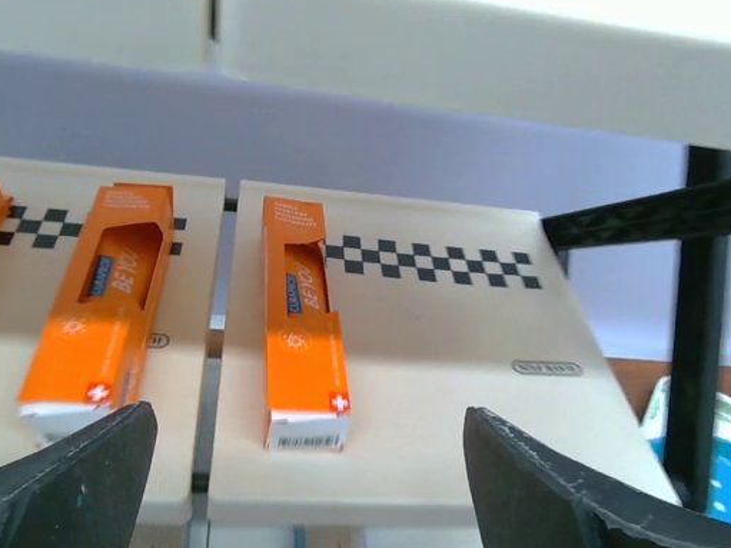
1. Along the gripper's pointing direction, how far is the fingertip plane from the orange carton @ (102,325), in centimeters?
8.4
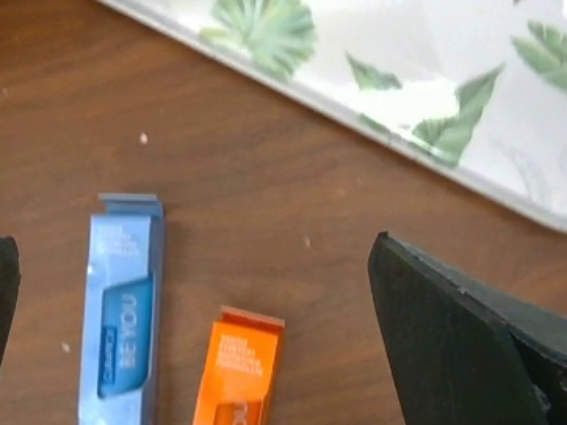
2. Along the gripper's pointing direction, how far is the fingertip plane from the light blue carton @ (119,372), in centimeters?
5.5
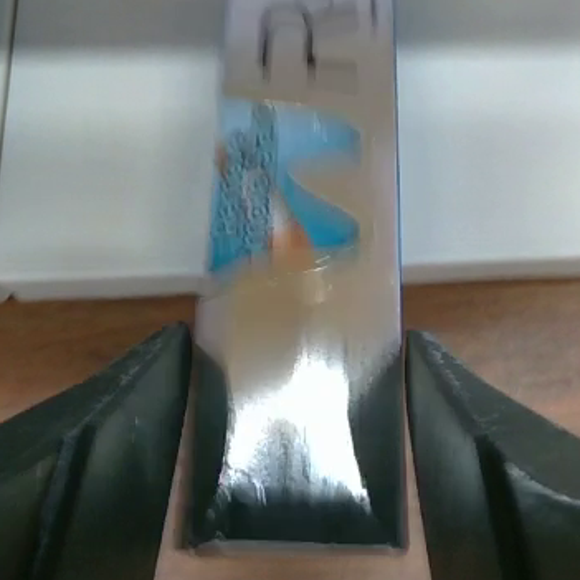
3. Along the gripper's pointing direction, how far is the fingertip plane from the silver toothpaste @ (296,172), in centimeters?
3.2
